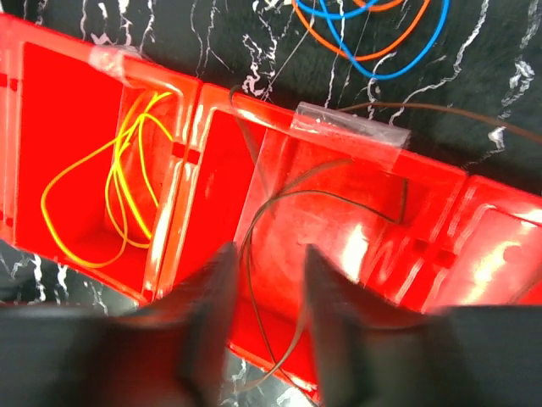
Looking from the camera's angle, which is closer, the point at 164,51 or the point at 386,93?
the point at 386,93

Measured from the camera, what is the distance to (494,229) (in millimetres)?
129

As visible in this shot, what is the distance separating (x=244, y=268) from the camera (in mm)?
258

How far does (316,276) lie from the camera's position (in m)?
0.10

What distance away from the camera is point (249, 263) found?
0.839 feet

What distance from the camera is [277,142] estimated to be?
0.740ft

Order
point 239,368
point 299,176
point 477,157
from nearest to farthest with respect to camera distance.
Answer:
1. point 477,157
2. point 299,176
3. point 239,368

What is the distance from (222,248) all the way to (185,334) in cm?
7.3

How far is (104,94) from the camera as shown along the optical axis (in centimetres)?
23.8

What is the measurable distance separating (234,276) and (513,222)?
109 millimetres

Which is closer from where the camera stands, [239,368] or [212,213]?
[212,213]

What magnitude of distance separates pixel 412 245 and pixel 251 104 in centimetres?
9.3

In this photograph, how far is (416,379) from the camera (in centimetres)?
4.1

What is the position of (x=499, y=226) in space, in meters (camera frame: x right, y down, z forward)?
(0.088, 0.008, 0.128)

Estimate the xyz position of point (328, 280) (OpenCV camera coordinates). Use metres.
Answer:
(0.016, 0.022, 0.099)

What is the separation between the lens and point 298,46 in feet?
0.69

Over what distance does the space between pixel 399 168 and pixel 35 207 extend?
233mm

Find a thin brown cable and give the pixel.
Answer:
[305, 192]
